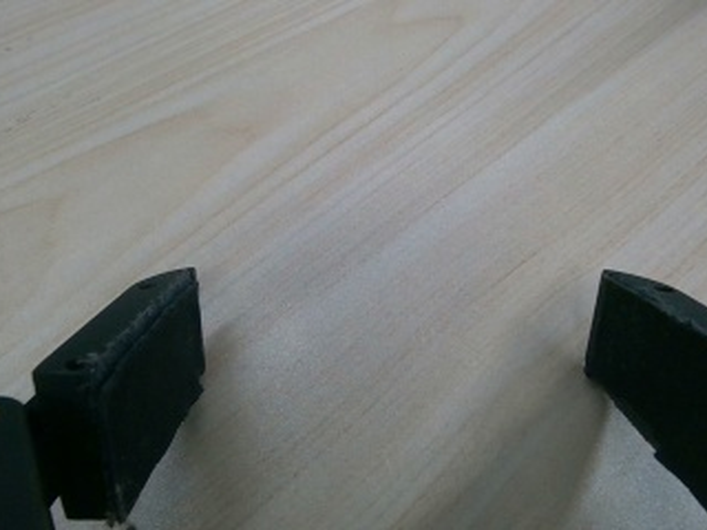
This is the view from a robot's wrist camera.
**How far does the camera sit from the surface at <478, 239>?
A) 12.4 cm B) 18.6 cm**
A

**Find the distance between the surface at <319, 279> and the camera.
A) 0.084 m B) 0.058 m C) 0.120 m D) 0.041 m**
C

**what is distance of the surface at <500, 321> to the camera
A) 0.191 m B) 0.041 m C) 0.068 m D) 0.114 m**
D

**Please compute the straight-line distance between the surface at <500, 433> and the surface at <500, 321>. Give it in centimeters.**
2.6 cm

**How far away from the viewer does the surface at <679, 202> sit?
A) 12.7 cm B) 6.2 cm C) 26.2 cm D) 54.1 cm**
A

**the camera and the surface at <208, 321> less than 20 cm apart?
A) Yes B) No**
A

